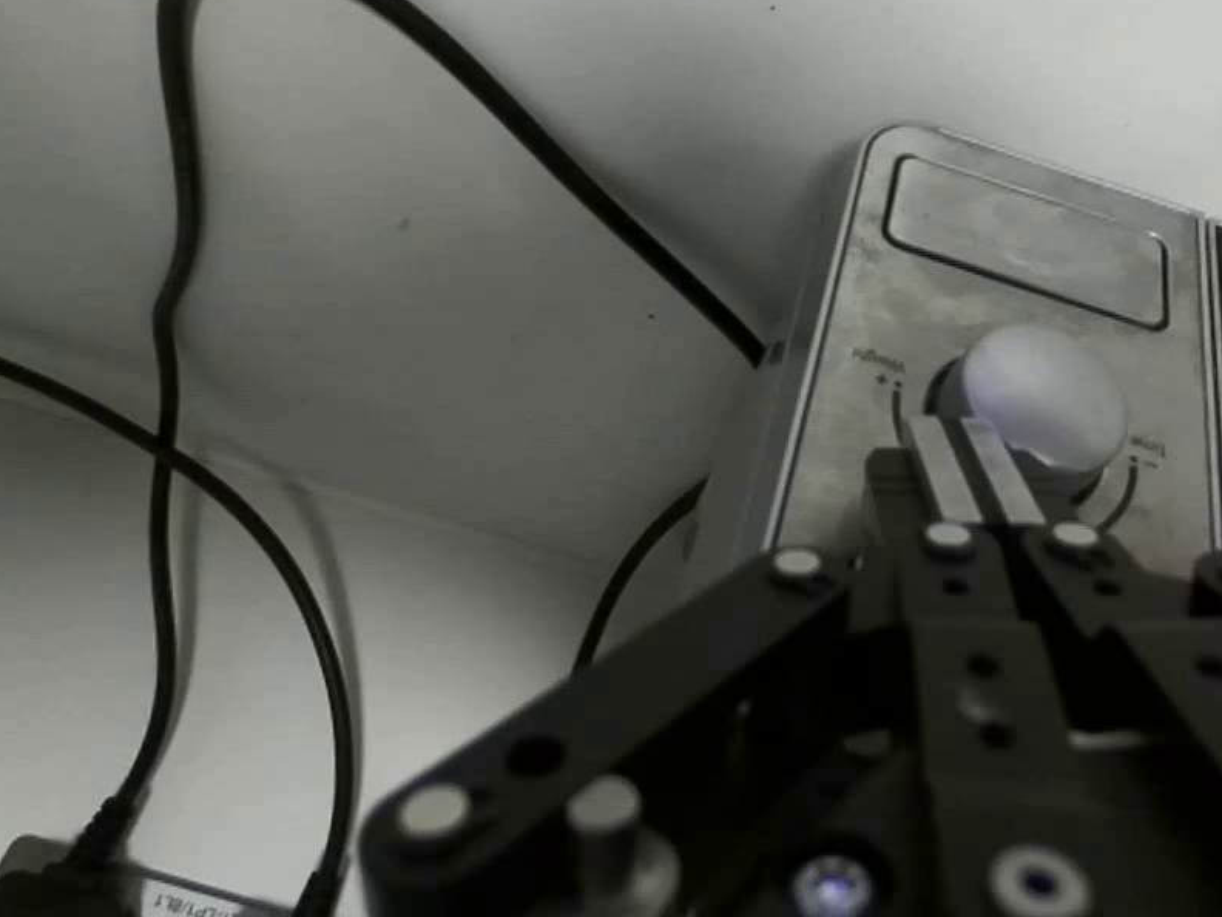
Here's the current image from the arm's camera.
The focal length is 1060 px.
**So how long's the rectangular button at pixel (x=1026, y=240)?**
6.0 cm

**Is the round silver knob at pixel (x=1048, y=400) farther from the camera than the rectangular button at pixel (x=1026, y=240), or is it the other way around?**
the rectangular button

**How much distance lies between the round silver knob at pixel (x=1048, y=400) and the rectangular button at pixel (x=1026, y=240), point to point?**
4.9 cm

